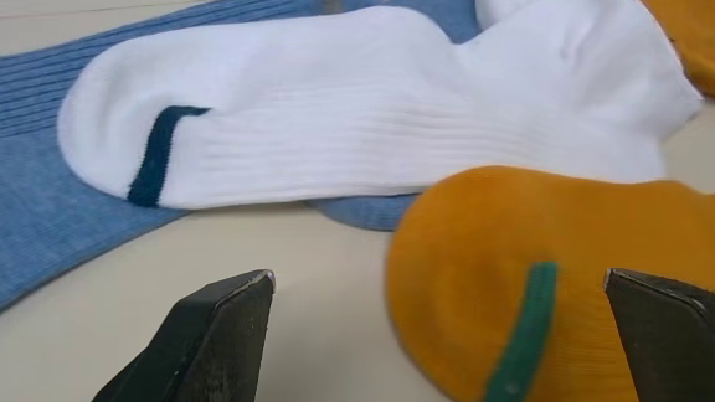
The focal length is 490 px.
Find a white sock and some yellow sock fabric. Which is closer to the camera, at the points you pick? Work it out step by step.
White sock: at (360, 102), depth ≈ 14.8 cm
Yellow sock fabric: at (478, 232), depth ≈ 12.8 cm
Compare the depths: 12.8 < 14.8
Answer: yellow sock fabric
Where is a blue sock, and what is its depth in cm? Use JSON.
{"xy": [58, 222], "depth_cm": 11.9}
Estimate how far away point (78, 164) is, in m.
0.126
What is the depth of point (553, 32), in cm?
19.7
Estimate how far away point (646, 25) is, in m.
0.191
